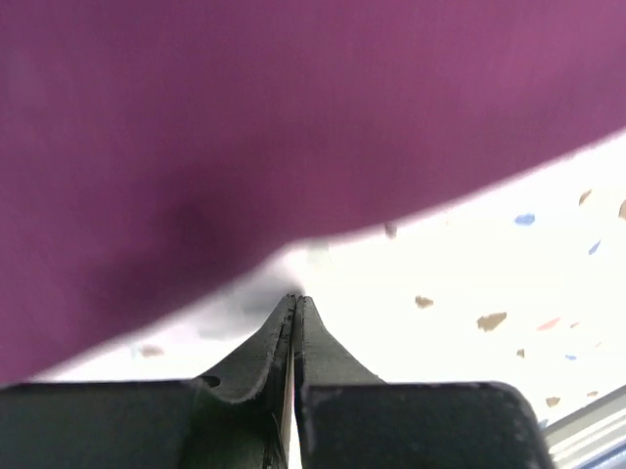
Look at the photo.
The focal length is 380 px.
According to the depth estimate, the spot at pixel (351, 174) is one hundred thirty-one millimetres from the camera.
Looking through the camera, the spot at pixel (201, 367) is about one hundred fifty-four millimetres away.
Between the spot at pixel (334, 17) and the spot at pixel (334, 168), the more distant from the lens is the spot at pixel (334, 168).
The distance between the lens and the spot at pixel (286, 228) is one hundred thirty-three millimetres.
